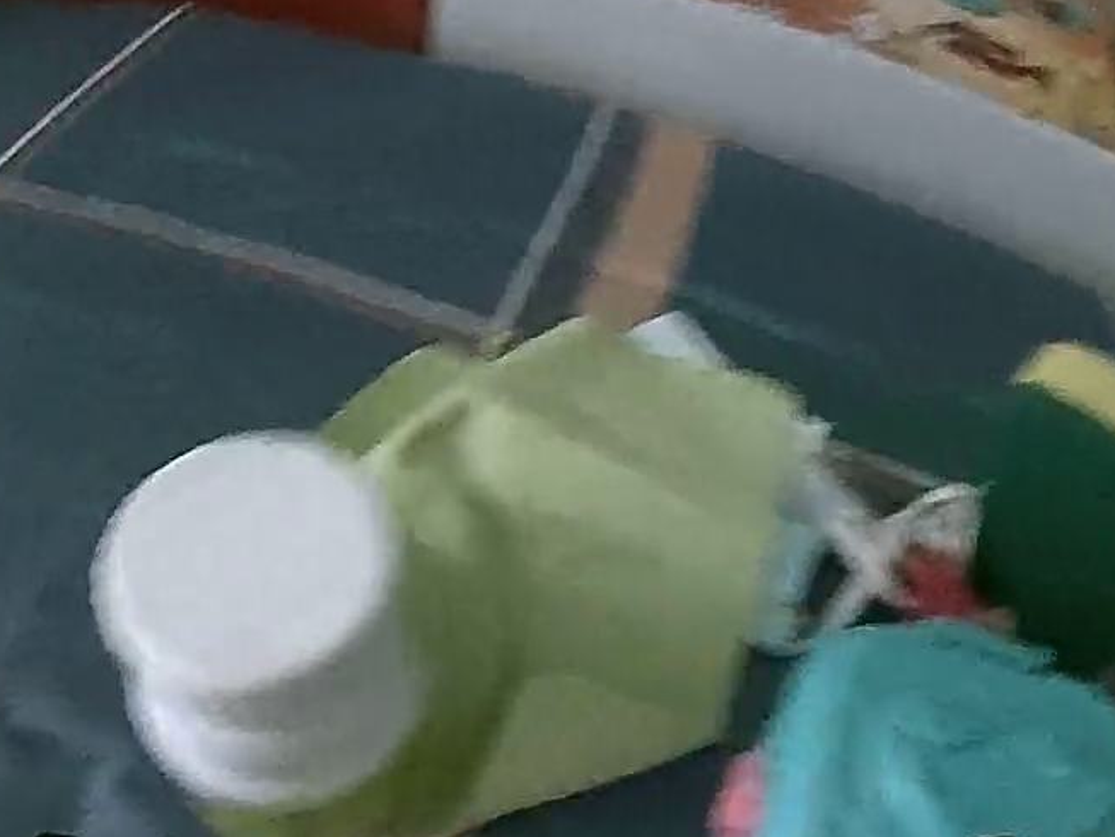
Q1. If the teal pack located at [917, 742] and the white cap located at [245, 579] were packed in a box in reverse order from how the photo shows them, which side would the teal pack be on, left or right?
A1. left

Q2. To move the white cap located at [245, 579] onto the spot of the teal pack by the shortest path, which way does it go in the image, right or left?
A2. right

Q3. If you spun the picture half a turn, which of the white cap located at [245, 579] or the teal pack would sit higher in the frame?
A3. the teal pack

